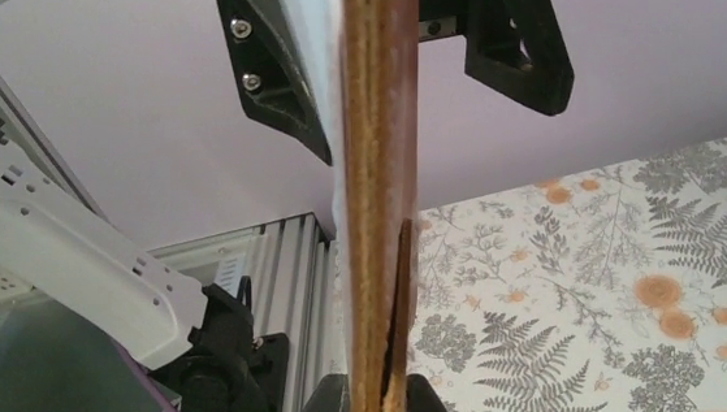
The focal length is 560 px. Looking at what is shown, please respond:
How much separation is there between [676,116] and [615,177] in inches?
4.65

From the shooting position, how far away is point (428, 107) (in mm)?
672

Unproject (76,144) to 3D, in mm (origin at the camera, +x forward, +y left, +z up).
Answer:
(715, 368, 78)

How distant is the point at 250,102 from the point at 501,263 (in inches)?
18.07

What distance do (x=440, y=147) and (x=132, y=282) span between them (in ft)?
1.387

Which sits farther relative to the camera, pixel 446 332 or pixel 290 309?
pixel 290 309

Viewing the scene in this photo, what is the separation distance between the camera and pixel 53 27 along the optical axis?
0.622 meters

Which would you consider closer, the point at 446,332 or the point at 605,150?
the point at 446,332

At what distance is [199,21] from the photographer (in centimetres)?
61.6

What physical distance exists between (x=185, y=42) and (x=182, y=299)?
1.084ft

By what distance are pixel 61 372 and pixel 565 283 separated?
595 millimetres

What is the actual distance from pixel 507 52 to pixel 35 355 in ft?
2.441

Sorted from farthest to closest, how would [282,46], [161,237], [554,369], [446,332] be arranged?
[161,237] → [446,332] → [554,369] → [282,46]

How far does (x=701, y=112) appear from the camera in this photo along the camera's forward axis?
2.210 feet

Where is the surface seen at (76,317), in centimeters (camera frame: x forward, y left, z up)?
(75.7, 38.9, -15.1)

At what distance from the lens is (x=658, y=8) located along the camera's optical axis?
59.7 cm

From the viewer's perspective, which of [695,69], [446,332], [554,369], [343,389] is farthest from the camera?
[695,69]

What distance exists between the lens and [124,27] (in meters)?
0.621

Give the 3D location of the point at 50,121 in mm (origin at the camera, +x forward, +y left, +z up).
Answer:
(694, 389, 105)

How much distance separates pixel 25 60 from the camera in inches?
25.40

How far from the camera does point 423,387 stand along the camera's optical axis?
8.6 cm

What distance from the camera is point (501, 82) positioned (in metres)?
0.200

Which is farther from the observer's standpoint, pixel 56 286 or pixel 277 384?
pixel 277 384
